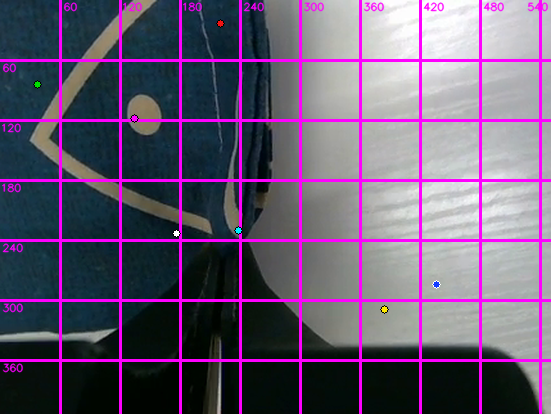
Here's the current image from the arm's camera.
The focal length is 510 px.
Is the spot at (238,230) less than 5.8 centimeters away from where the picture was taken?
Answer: No.
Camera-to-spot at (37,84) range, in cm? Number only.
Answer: 13.7
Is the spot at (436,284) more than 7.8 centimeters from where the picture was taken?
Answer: Yes.
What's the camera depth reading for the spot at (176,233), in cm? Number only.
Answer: 15.0
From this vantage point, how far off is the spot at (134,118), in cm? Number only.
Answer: 14.0
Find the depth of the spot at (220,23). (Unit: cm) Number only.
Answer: 13.0
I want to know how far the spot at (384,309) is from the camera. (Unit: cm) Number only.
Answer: 15.0
